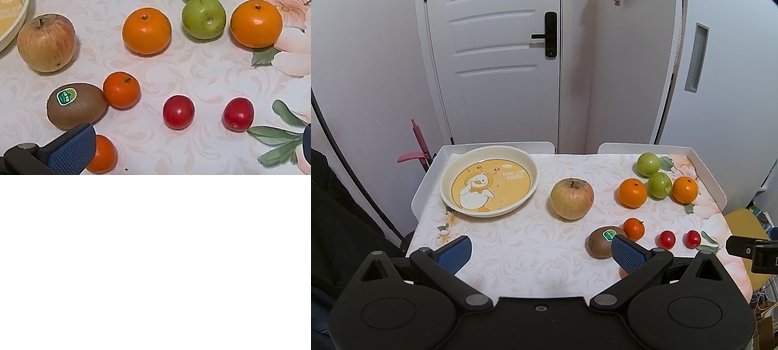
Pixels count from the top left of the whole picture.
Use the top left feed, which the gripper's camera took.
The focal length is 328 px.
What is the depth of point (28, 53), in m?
0.340
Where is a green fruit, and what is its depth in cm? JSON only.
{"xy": [203, 17], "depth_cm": 37.7}
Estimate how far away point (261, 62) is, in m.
0.379
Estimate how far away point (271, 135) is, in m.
0.316
